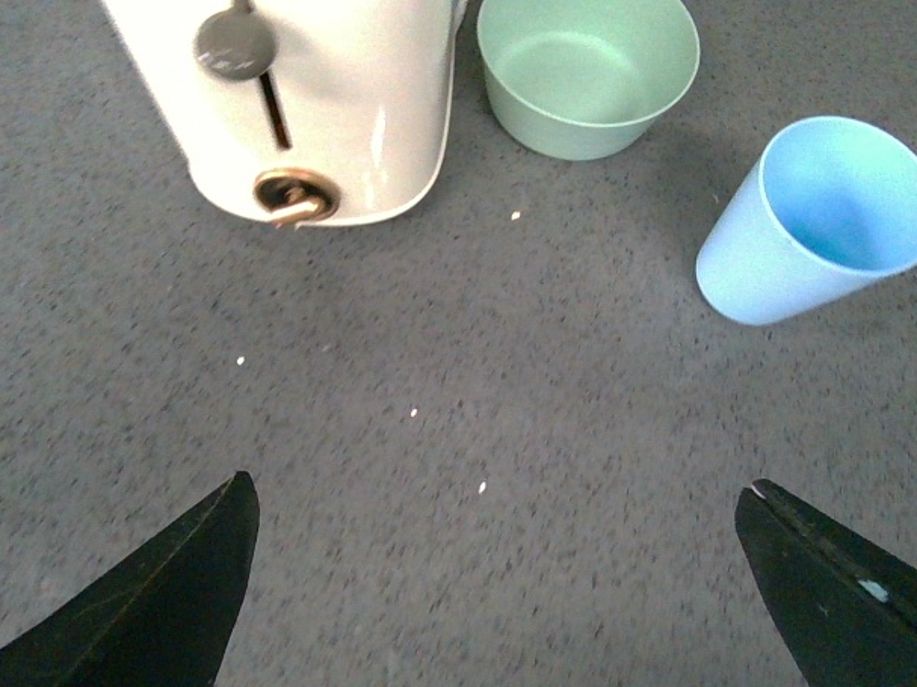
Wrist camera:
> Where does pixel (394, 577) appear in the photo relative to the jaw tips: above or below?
Below
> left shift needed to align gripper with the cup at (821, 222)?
No
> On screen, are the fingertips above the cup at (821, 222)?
No
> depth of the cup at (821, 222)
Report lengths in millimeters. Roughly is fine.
302
